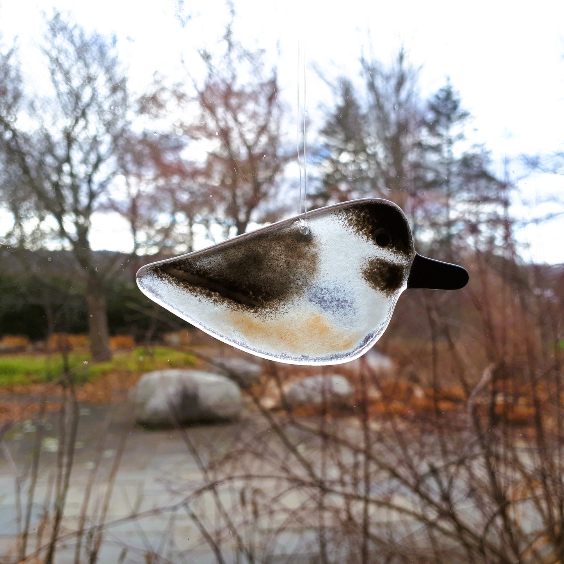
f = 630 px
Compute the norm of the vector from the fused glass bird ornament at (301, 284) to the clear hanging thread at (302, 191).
8.0cm
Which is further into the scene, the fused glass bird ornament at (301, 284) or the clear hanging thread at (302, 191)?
The clear hanging thread
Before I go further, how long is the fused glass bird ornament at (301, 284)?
12.4cm
